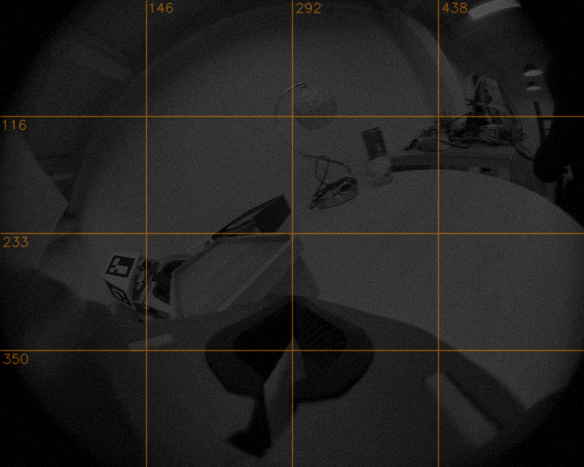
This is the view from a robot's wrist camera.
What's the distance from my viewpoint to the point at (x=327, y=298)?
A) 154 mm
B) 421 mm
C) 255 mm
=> A
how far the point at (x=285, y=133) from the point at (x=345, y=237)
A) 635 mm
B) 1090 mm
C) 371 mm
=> B
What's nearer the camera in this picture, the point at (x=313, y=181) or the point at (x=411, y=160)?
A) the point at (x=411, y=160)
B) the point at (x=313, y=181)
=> A
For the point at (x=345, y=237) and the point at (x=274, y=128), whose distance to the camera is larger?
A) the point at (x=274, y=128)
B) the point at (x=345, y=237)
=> A
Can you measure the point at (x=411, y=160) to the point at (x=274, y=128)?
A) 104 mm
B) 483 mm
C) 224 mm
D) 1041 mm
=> D
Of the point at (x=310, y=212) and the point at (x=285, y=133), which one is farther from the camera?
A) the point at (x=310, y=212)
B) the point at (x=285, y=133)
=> B
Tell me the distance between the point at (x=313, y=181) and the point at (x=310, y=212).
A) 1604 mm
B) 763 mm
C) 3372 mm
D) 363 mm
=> B
